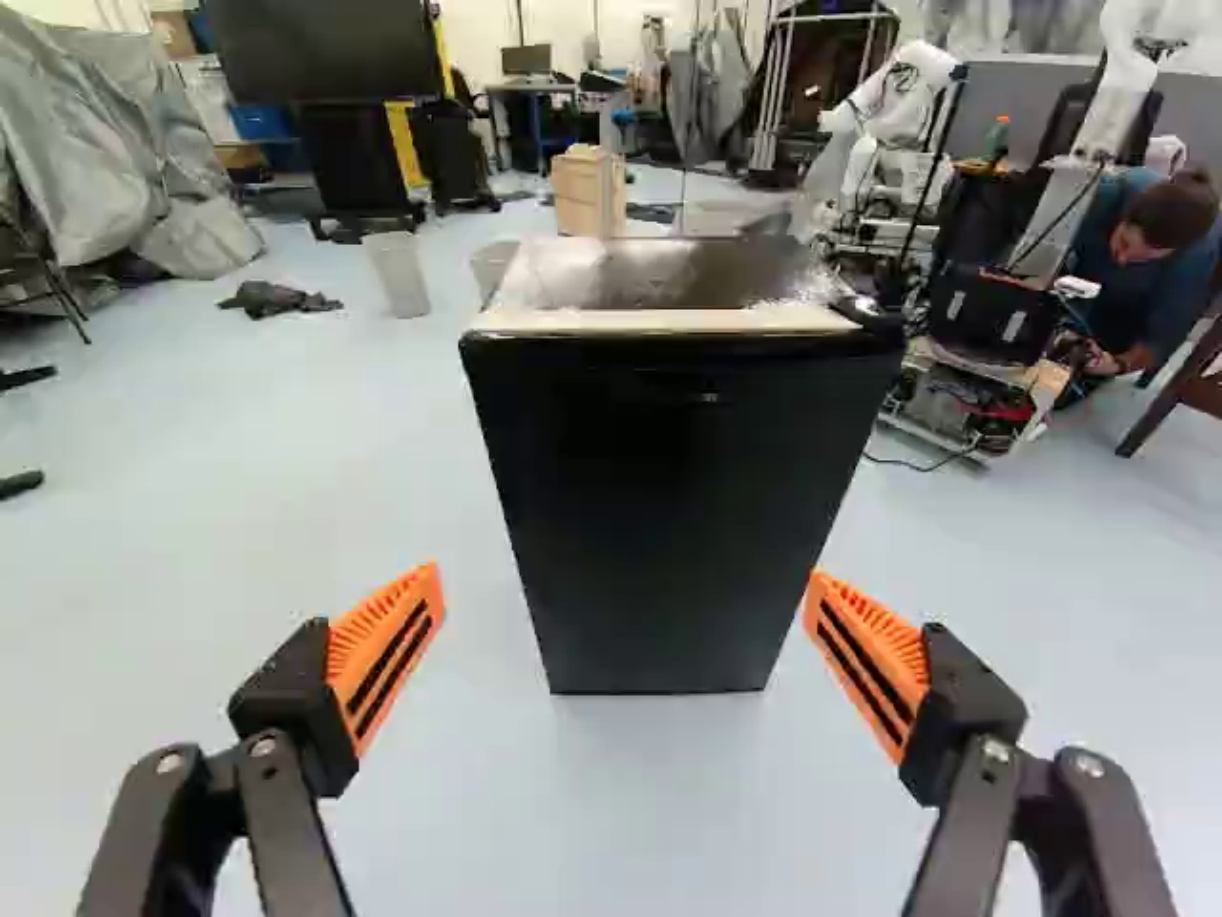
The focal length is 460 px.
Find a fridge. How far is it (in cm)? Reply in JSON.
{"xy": [659, 505], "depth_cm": 62.0}
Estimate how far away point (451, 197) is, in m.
4.79
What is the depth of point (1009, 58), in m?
2.36
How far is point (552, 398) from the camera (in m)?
0.51
